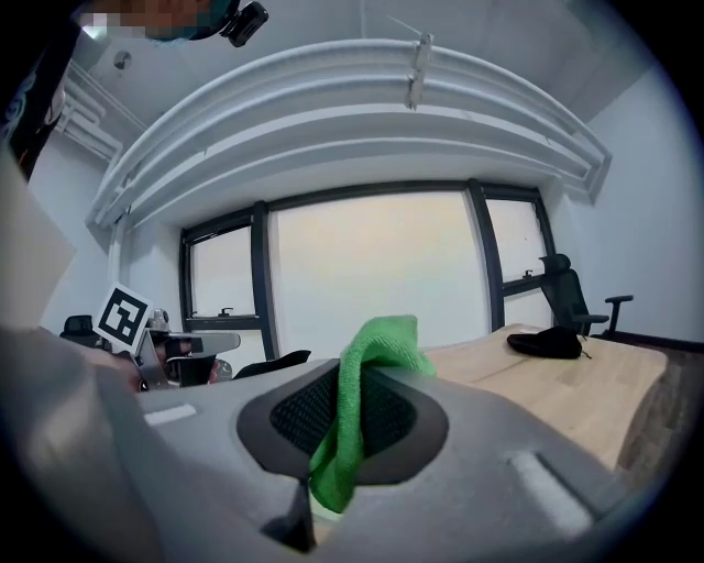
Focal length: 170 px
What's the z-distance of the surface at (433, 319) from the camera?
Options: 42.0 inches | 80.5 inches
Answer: 42.0 inches
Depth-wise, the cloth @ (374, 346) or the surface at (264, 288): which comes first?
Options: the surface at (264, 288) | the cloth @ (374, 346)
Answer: the cloth @ (374, 346)
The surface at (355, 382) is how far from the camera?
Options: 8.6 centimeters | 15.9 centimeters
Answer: 8.6 centimeters
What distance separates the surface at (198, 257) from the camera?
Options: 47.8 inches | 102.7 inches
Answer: 47.8 inches
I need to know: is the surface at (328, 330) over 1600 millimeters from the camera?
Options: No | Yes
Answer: No
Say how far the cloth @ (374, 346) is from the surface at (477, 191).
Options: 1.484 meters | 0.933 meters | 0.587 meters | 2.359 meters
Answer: 1.484 meters
